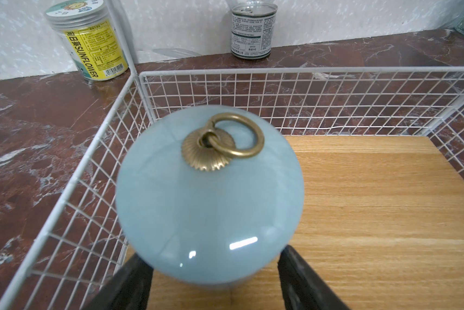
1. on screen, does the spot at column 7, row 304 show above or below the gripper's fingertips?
Below
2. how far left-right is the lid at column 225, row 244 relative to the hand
3 mm to the right
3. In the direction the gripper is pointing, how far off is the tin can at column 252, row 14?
274 mm
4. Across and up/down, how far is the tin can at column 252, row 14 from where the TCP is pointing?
56 mm to the right; 136 mm up
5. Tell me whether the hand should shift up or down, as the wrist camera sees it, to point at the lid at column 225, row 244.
Up
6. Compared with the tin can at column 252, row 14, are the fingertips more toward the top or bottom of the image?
Bottom
